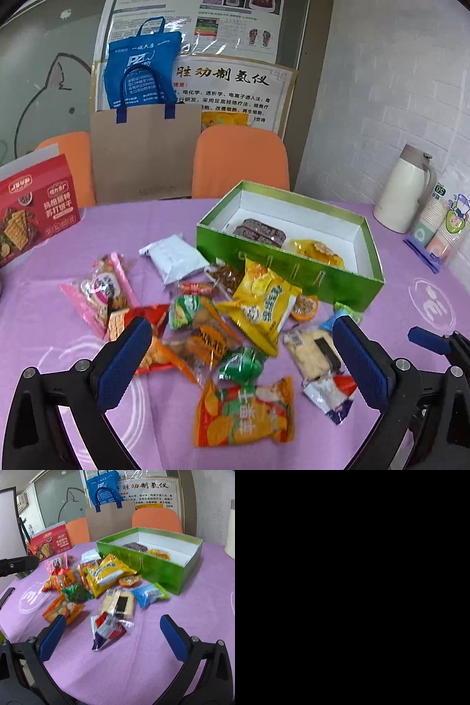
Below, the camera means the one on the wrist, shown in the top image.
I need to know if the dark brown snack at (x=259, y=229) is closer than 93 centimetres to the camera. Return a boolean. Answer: true
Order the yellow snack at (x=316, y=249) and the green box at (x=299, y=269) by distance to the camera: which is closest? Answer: green box
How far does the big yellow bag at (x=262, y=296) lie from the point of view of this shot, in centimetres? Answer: 24.5
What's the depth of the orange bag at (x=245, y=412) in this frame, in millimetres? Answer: 151
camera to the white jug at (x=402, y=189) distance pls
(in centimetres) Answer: 47.7
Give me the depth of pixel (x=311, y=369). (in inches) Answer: 7.8
